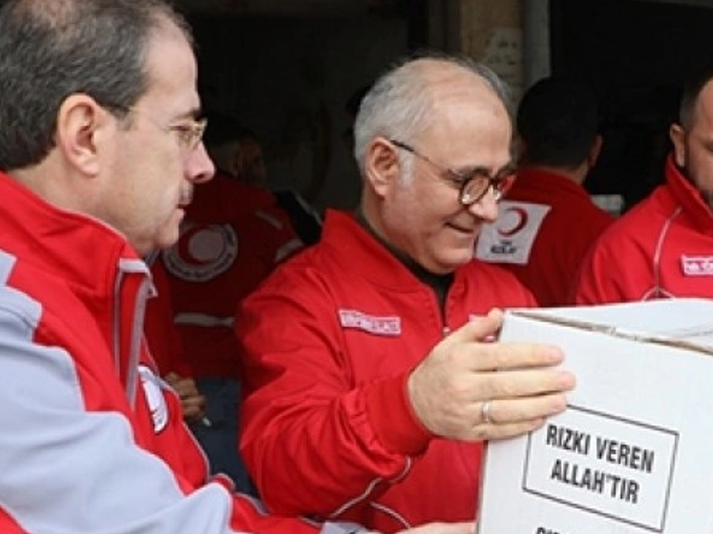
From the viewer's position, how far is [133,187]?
185 centimetres

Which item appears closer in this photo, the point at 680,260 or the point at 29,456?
the point at 29,456

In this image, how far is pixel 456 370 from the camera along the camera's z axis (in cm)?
183

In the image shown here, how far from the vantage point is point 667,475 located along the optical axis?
61.3 inches

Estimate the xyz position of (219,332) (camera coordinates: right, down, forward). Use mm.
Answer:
(-488, 241, 5259)

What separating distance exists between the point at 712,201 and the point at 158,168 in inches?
75.3

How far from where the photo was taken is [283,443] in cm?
228

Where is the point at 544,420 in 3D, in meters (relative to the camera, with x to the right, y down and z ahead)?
(0.23, 0.19, 1.74)

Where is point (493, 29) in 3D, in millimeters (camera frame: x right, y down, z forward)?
(554, -947, 5754)

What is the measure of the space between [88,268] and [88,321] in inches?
2.6

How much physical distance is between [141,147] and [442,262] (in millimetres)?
836

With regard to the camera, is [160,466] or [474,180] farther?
[474,180]

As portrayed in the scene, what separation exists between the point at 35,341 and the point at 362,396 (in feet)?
1.97

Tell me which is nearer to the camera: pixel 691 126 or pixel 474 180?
pixel 474 180

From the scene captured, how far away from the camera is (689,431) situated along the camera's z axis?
154 centimetres

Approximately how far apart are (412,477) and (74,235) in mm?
889

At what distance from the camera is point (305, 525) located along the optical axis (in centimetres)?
223

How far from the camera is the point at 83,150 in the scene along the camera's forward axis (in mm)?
1816

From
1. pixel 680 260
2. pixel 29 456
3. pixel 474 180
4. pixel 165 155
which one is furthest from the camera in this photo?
pixel 680 260

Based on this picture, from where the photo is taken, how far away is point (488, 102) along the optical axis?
250cm

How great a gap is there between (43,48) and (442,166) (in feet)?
2.78

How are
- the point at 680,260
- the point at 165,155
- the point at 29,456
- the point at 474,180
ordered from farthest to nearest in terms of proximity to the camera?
1. the point at 680,260
2. the point at 474,180
3. the point at 165,155
4. the point at 29,456

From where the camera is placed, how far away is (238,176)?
18.4ft
